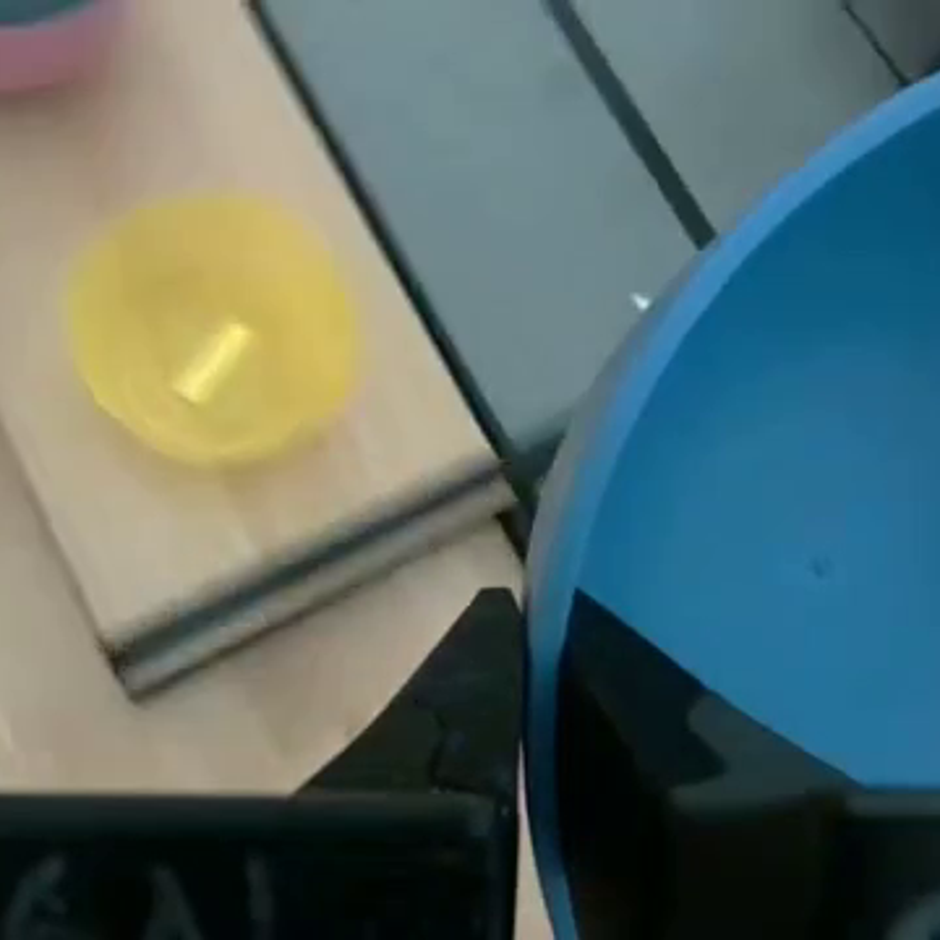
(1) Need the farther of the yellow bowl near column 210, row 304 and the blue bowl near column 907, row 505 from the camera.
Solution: The yellow bowl
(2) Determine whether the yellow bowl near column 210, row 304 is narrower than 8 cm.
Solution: No
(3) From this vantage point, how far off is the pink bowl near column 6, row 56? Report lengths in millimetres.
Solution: 344 mm
